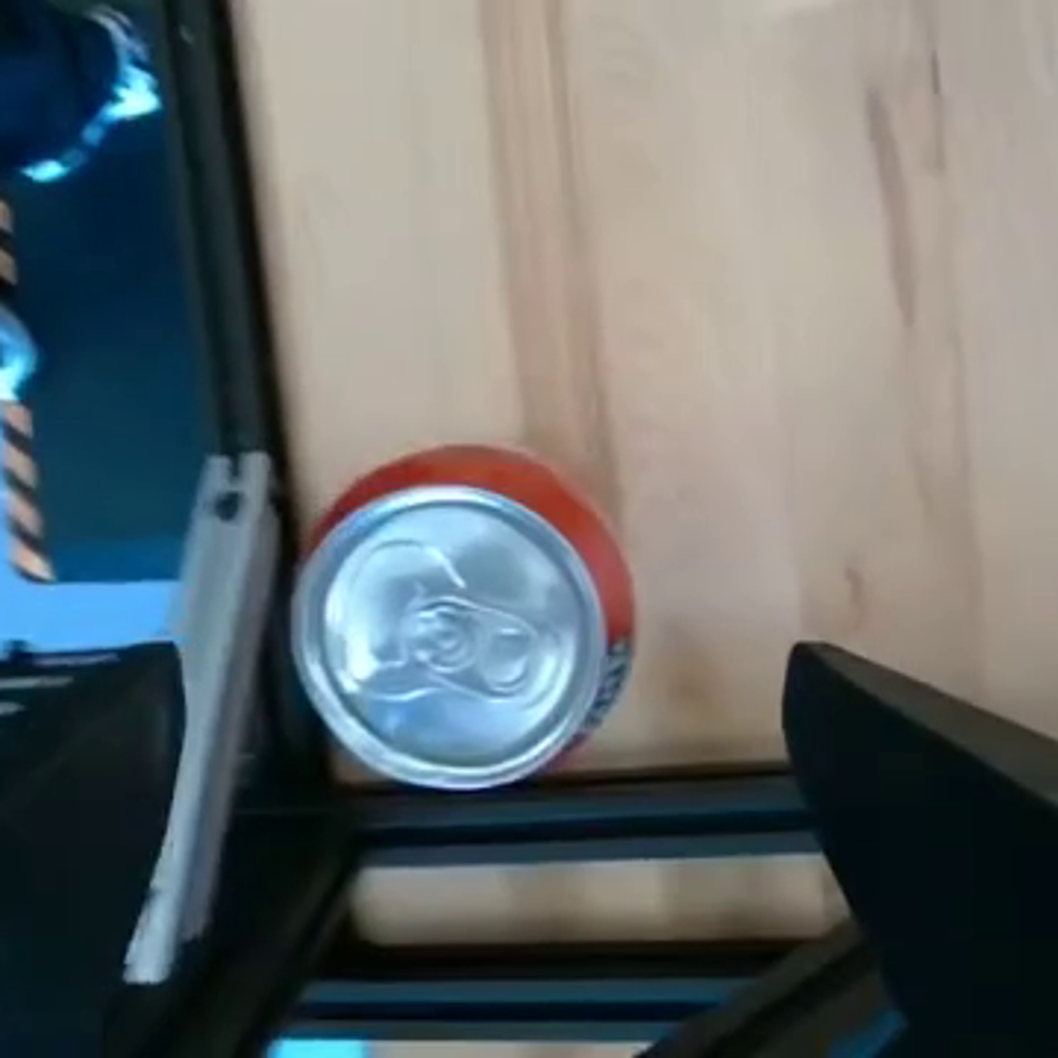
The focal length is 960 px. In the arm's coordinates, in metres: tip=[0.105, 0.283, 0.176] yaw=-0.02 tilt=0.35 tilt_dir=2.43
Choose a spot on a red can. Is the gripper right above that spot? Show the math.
Red can: at (462, 603)
Spot straight below the gripper: (559, 594)
Offset right in the image ≈ -0.016 m
Offset up in the image ≈ -0.002 m
Image right, in the arm's axes = (cos(yaw), sin(yaw)) = (cos(-0.02), sin(-0.02)) = (1.000, -0.020)
Image up, in the arm's axes = (-sin(yaw), cos(yaw)) = (0.020, 1.000)
Move = offset right · image right + offset up · image up = -0.016 · (1.000, -0.020) + (-0.002) · (0.020, 1.000) = (-0.016, -0.002) m
New position = tip + move = (0.105, 0.283) + (-0.016, -0.002) = (0.089, 0.281) m
Length of the move = √((-0.016)² + (-0.002)²) = 0.016 m
Lined up (within 0.02 m)? 0.016 < 0.02, so yes
